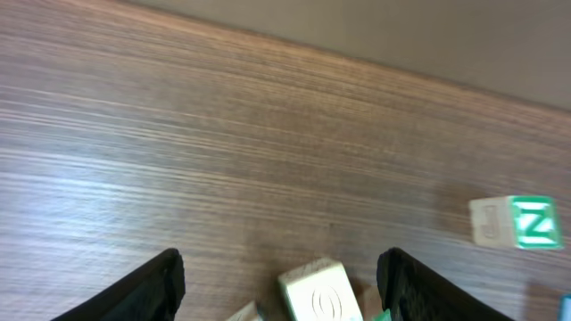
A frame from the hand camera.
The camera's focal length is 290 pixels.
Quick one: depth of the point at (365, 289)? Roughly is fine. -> 0.17 metres from the camera.
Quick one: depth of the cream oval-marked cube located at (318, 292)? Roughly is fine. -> 0.13 metres from the camera.
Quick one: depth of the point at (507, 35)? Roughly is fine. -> 0.16 metres from the camera.
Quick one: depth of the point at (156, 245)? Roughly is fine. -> 0.15 metres from the camera.
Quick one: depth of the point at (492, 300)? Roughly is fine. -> 0.18 metres from the camera.
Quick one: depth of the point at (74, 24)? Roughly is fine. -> 0.18 metres from the camera.
